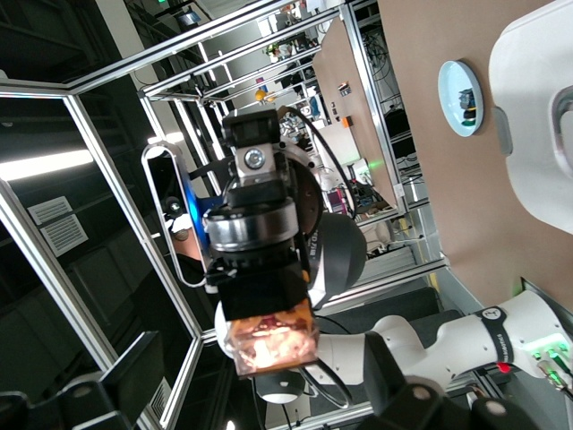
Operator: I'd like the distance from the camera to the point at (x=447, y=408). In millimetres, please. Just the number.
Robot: 102
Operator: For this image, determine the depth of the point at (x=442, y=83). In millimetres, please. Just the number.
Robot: 846
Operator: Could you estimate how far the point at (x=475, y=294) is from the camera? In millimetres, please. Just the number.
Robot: 1206
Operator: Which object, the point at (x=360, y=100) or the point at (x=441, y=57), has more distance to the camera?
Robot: point at (x=360, y=100)
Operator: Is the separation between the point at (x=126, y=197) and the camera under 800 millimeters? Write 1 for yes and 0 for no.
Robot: 0
